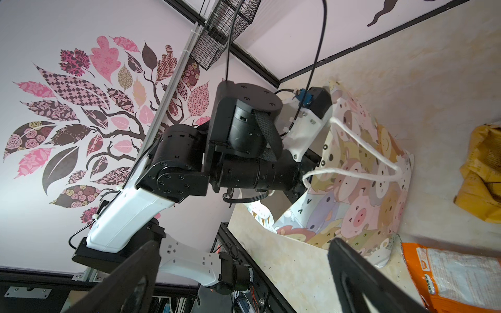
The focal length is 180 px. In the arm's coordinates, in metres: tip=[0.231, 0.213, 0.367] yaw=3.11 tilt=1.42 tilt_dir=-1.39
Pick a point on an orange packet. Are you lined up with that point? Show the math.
Orange packet: at (451, 295)
Going straight down, the gripper lands at: (443, 310)
Offset right in the image ≈ 0.017 m
Offset up in the image ≈ 0.012 m
Image right, in the arm's axes = (cos(yaw), sin(yaw)) = (cos(3.11), sin(3.11)) = (-1.000, 0.032)
Image up, in the arm's axes = (-sin(yaw), cos(yaw)) = (-0.032, -1.000)
Move = offset right × image right + offset up × image up = 0.017 × (-1.000, 0.032) + 0.012 × (-0.032, -1.000) = (-0.017, -0.011) m
Goal = tip + move = (0.231, 0.213) + (-0.017, -0.011) = (0.214, 0.202) m
Distance to move = √((-0.017)² + (-0.011)²) = 0.02025 m
Lined up (within 0.02 m)? 0.02025 ≥ 0.02, so no
